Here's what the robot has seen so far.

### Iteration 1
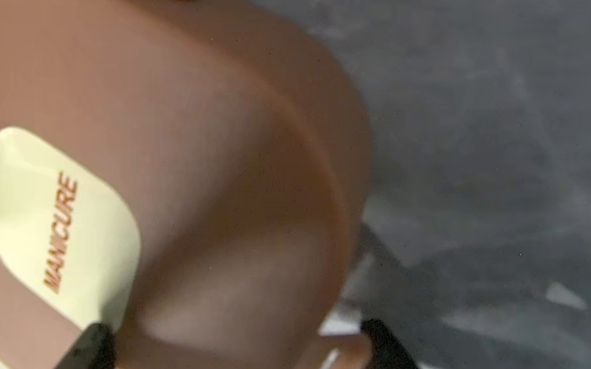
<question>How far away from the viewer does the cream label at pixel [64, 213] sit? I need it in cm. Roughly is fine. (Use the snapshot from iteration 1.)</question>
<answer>8</answer>
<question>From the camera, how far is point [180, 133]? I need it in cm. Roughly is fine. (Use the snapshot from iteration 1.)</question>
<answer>7</answer>

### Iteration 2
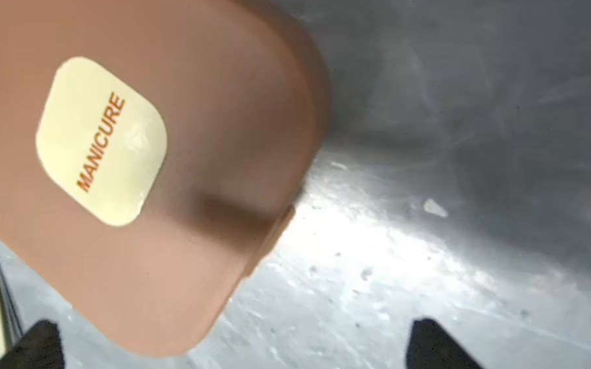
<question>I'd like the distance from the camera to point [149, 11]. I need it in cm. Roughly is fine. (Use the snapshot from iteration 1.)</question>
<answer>6</answer>
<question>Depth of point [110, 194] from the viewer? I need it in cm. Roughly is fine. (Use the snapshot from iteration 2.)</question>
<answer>12</answer>
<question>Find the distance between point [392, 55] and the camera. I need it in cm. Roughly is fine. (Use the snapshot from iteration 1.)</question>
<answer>8</answer>
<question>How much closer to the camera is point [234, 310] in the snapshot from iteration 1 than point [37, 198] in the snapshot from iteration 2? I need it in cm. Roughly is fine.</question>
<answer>4</answer>
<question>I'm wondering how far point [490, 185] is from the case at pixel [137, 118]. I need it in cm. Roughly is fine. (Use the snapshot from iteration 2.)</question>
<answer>9</answer>
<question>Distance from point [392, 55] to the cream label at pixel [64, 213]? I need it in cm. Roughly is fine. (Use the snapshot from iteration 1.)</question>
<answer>7</answer>
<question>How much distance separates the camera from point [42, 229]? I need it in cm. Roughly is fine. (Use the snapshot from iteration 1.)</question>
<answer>9</answer>
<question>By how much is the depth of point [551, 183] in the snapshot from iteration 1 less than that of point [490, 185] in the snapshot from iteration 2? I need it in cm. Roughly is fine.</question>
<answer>4</answer>
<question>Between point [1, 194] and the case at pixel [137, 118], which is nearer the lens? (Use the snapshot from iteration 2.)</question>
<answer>case at pixel [137, 118]</answer>
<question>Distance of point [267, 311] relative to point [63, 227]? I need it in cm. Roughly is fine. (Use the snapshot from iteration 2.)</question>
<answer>7</answer>
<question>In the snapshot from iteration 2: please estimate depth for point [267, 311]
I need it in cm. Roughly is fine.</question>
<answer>16</answer>
